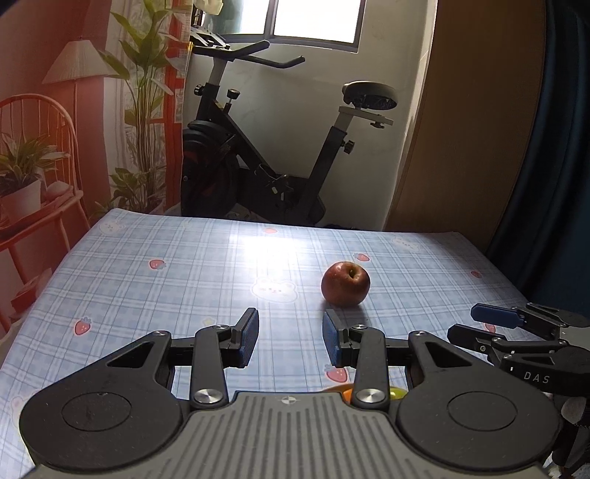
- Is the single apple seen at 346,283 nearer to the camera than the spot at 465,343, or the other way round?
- Comparing the spot at 465,343 with the single apple seen at 346,283, the nearer to the camera is the spot at 465,343.
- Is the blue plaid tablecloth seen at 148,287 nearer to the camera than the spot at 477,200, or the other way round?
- Comparing the spot at 477,200 with the blue plaid tablecloth seen at 148,287, the nearer to the camera is the blue plaid tablecloth seen at 148,287.
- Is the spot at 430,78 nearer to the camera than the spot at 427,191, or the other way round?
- Comparing the spot at 427,191 with the spot at 430,78, the nearer to the camera is the spot at 430,78.
